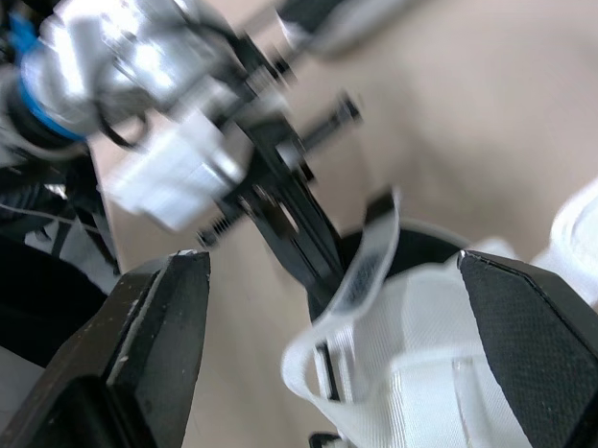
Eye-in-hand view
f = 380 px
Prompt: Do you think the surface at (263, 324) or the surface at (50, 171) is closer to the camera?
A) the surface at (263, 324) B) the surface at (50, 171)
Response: A) the surface at (263, 324)

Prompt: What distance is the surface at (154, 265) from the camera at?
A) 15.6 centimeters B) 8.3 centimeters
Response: B) 8.3 centimeters

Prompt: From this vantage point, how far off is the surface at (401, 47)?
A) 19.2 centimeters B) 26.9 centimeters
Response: B) 26.9 centimeters

